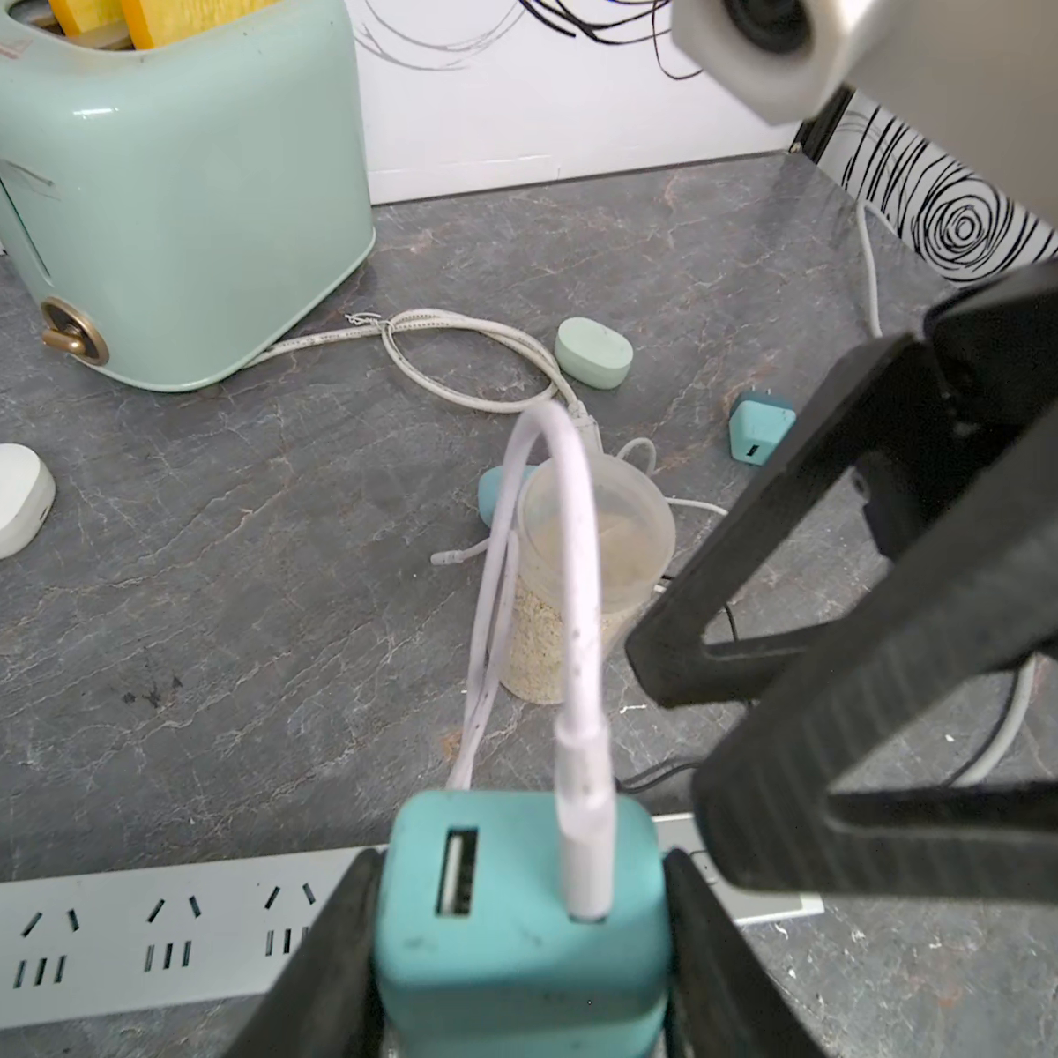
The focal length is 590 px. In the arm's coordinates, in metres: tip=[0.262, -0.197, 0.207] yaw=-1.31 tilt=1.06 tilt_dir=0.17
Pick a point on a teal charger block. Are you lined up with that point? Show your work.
Teal charger block: at (509, 979)
Where the gripper would land, going straight down: (520, 869)
Error right in the image ≈ -0.005 m
Error up in the image ≈ -0.013 m
Image right, in the arm's axes = (cos(yaw), sin(yaw)) = (cos(-1.31), sin(-1.31)) = (0.258, -0.966)
Image up, in the arm's axes = (-sin(yaw), cos(yaw)) = (0.966, 0.258)
Move = error right × image right + error up × image up = -0.005 × (0.258, -0.966) + (-0.013) × (0.966, 0.258) = (-0.014, 0.001) m
Goal = tip + move = (0.262, -0.197) + (-0.014, 0.001) = (0.248, -0.196) m
Length of the move = √((-0.014)² + 0.001²) = 0.014 m
Lined up (within 0.02 m)? 0.014 < 0.02, so yes
